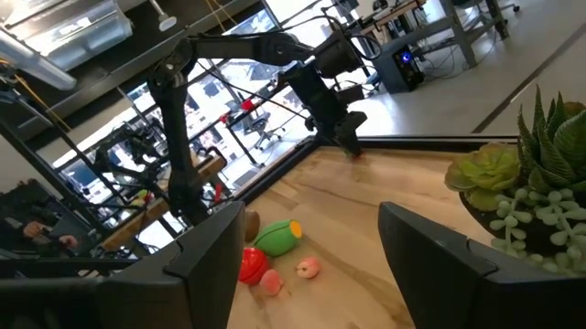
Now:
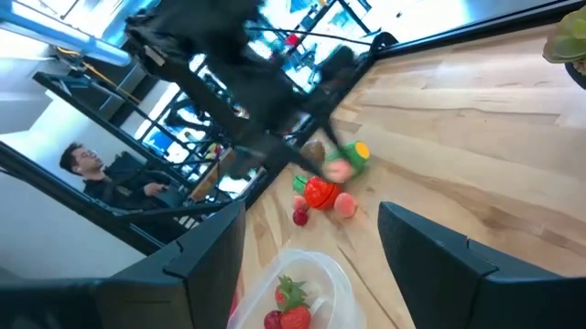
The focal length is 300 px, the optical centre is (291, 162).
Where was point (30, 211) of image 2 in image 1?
out of view
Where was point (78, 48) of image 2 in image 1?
[14, 60]
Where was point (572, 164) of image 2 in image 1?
hidden
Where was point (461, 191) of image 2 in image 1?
[378, 284]
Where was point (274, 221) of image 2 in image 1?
hidden
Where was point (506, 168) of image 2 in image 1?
hidden
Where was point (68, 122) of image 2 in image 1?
out of view
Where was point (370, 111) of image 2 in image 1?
[308, 192]
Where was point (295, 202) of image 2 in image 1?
hidden
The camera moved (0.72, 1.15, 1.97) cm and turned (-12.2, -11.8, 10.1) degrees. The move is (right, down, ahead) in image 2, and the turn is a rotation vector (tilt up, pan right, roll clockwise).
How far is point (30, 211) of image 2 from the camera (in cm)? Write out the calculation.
Match in image 1: out of view, so can't triangulate
Depth by eye: about 304.0 cm
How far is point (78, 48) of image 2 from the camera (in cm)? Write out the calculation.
Match in image 1: (14, 60)
Lens distortion: small
With the camera's turn undone = (14, 60) rotated by (12.2, 11.8, -10.1) degrees = (79, 49)
Parallax in x = 79 - 78 = 1 px, too small to triangulate
Depth by eye: about 298.7 cm
